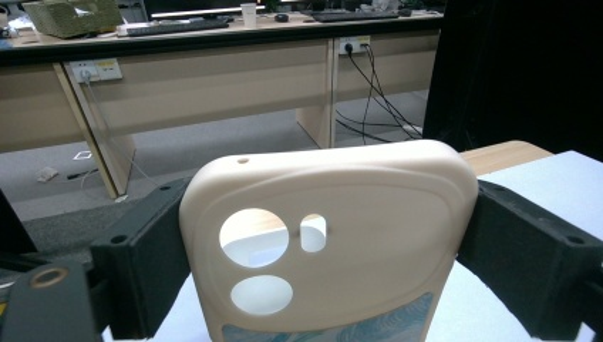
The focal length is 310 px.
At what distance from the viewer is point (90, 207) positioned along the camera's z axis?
5.013 ft

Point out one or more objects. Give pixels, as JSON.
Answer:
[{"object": "beige phone case", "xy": [323, 235]}]

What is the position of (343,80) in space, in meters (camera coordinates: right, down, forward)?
(0.236, -0.504, 1.710)

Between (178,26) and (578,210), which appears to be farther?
(178,26)

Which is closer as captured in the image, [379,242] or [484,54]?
[379,242]

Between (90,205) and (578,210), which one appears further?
(90,205)

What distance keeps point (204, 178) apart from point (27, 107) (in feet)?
5.514

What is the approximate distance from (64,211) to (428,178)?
1868 millimetres

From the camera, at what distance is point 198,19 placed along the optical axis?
1701mm

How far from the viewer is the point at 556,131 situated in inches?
42.62

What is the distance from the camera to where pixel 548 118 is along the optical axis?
3.612 feet

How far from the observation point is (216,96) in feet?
5.161

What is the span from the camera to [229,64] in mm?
1502

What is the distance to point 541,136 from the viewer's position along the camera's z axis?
113.9 centimetres

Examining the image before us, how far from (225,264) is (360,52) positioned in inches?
66.50

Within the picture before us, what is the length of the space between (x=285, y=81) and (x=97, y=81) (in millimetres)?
866

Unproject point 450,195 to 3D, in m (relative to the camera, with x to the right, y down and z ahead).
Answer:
(0.040, 0.006, 0.082)

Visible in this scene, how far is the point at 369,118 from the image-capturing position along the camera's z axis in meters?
2.293
